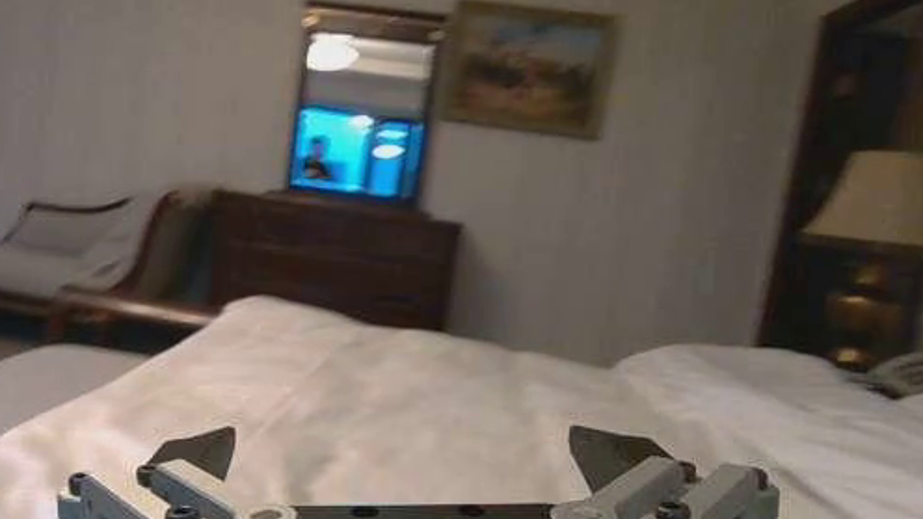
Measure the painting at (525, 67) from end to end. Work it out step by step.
Actual span ≈ 79.2 cm
Opposite edges: (445, 57), (607, 78)
Span in pixels = √((607 - 445)² + (78 - 57)²) = 163 px
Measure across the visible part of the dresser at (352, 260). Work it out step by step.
Actual span ≈ 110.0 cm
Opposite edges: (210, 243), (452, 273)
Span in pixels = √((452 - 210)² + (273 - 243)²) = 244 px
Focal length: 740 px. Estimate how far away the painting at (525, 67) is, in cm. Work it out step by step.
Distance from the camera = focal length × actual span / span in pixels = 740 × 79.2 / 163 = 359.6 cm
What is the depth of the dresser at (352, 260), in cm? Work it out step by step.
Distance from the camera = focal length × actual span / span in pixels = 740 × 110.0 / 244 = 333.6 cm
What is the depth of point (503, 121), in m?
3.611
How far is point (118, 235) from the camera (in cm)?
339.2
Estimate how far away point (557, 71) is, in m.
3.564
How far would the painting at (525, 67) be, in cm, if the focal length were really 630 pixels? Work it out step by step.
Distance from the camera = focal length × actual span / span in pixels = 630 × 79.2 / 163 = 306.1 cm
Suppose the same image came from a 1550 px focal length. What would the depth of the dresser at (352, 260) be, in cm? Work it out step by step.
Distance from the camera = focal length × actual span / span in pixels = 1550 × 110.0 / 244 = 698.8 cm
